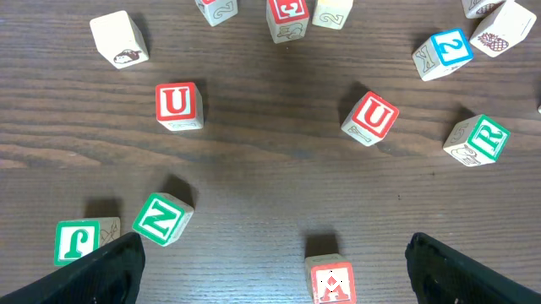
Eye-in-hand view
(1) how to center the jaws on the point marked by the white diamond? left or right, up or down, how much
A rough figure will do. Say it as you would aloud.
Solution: Right by two inches and down by four inches
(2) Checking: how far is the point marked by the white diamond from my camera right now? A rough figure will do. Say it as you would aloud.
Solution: Eight inches
